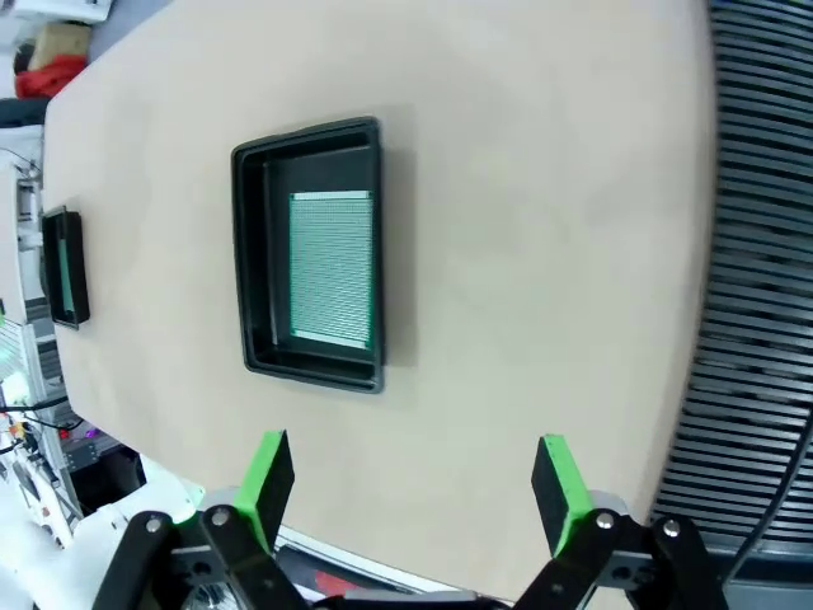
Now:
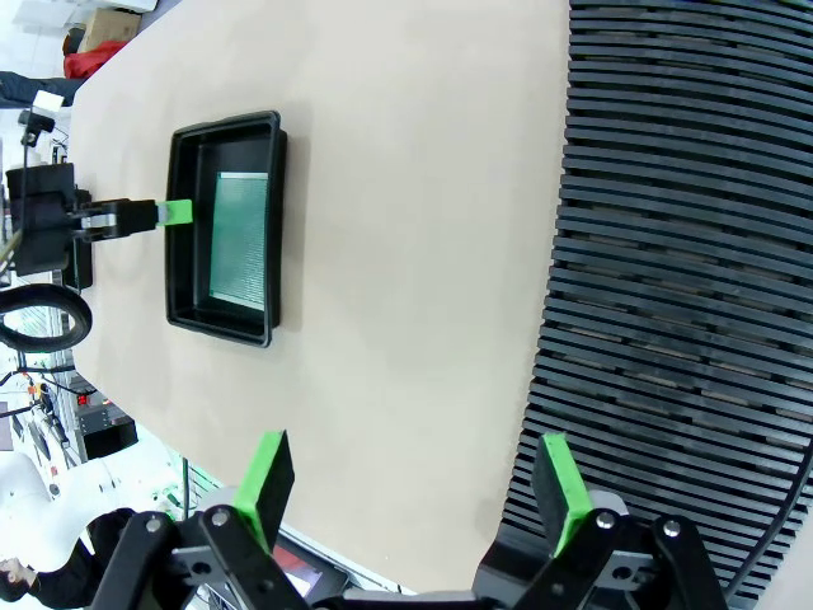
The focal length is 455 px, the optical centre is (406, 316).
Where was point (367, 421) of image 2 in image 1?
[503, 454]
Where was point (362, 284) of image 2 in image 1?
[498, 312]
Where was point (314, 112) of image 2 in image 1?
[418, 120]
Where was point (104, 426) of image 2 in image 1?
[92, 460]
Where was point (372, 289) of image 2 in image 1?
[511, 317]
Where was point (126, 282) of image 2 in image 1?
[143, 318]
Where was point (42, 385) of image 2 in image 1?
[24, 424]
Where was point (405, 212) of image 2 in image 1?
[551, 235]
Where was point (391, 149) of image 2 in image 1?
[529, 166]
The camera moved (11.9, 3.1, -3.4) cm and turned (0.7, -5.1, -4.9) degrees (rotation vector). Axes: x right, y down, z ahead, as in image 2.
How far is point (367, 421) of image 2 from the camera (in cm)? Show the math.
Same point in image 1: (503, 454)
Lens distortion: small
Without the rotation = (503, 454) rotated by (-0.7, 5.1, 4.9) degrees = (534, 473)
Parallax in x = 534 − 367 = 167 px
Pixels from centre = 534 − 406 = 128 px
Depth = (focal length × move right − pixels from centre × move ahead) ÷ parallax = (455 × 11.9 − 128 × (-3.4)) ÷ 167 = (5414.5 − (-435.2)) ÷ 167 = 5849.7 ÷ 167 = 35.0 cm
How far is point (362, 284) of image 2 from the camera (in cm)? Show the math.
Same point in image 1: (498, 312)
Lens distortion: small
Without the rotation = (498, 312) rotated by (-0.7, 5.1, 4.9) degrees = (541, 327)
Parallax in x = 541 − 362 = 179 px
Pixels from centre = 541 − 406 = 135 px
Depth = (focal length × move right − pixels from centre × move ahead) ÷ parallax = (455 × 11.9 − 135 × (-3.4)) ÷ 179 = (5414.5 − (-459)) ÷ 179 = 5873.5 ÷ 179 = 32.8 cm
